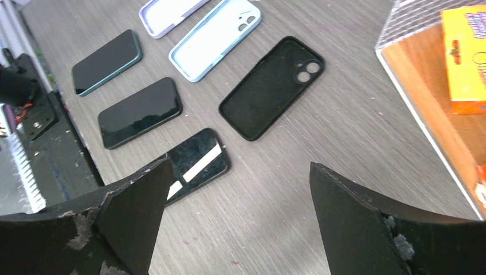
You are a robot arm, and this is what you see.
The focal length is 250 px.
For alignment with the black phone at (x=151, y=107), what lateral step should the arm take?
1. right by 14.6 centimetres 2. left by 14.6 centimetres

2. left by 14.6 centimetres

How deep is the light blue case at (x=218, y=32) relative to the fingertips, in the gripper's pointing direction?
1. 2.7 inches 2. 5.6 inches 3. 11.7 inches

3. 11.7 inches

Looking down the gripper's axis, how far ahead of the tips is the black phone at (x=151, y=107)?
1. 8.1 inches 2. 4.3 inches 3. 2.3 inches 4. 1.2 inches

1. 8.1 inches

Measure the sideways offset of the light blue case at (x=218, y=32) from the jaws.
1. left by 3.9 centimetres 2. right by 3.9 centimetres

1. left by 3.9 centimetres

